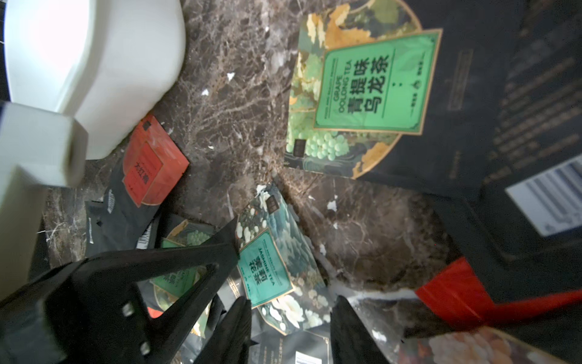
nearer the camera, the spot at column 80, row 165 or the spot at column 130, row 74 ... the spot at column 80, row 165
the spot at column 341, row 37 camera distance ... 10.4 cm
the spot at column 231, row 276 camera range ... 14.8 cm
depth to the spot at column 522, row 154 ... 6.9 cm
